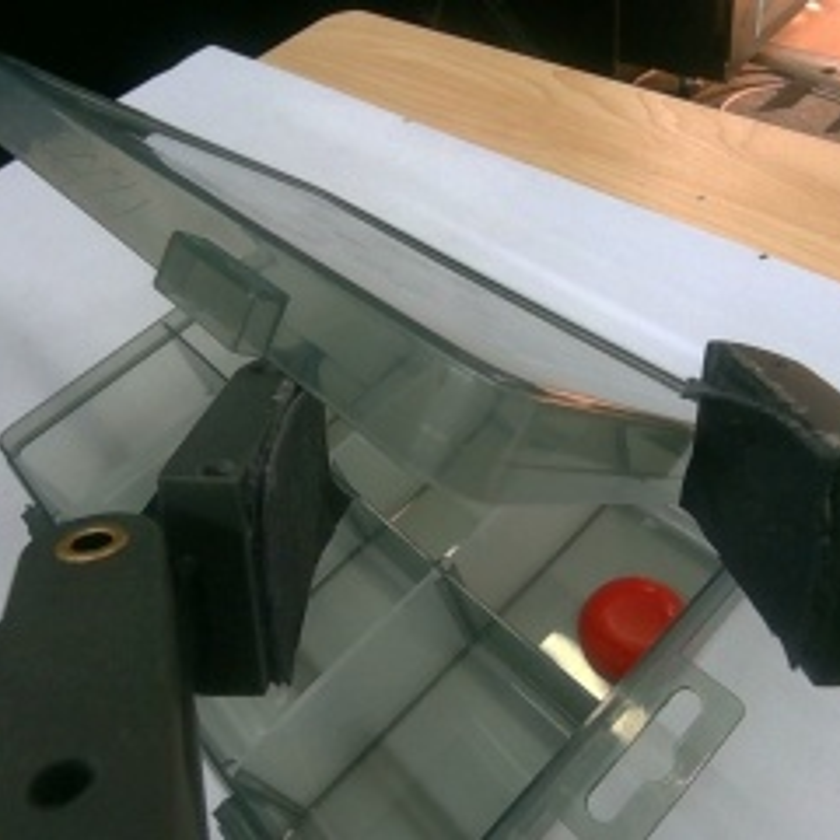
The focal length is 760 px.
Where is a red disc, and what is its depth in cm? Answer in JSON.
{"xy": [635, 603], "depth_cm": 19.9}
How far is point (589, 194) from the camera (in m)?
0.322
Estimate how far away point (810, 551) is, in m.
0.080
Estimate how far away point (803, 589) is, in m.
0.081
